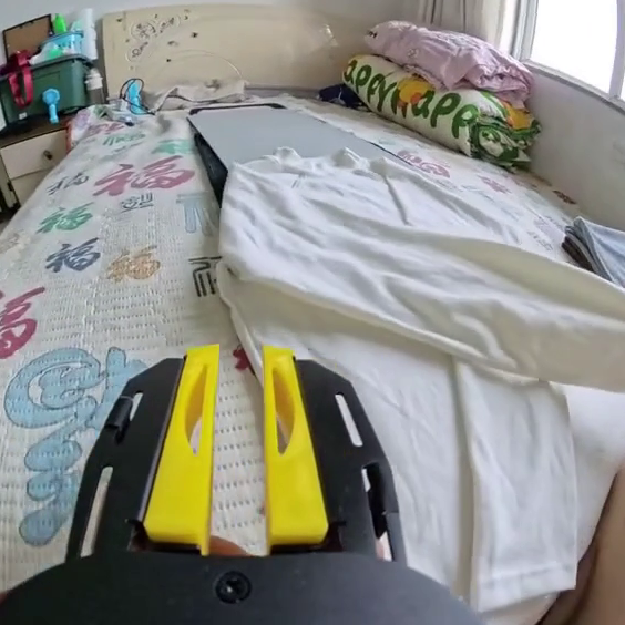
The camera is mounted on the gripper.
Relative to the camera, the surface at x=454, y=555 sits at a depth of 24.1 cm.
Looking at the surface at x=118, y=108 and the surface at x=457, y=413, the camera sits closer to the surface at x=457, y=413.
The distance from the camera to the surface at x=10, y=459 is 21.5 cm.
Of the surface at x=186, y=276 and the surface at x=85, y=131, the lower depth value goes to the surface at x=186, y=276.
The camera is separated from the surface at x=475, y=324 by 45.8 cm.
The straight-line distance between the surface at x=457, y=413 and the surface at x=475, y=324 is 16.1 cm.
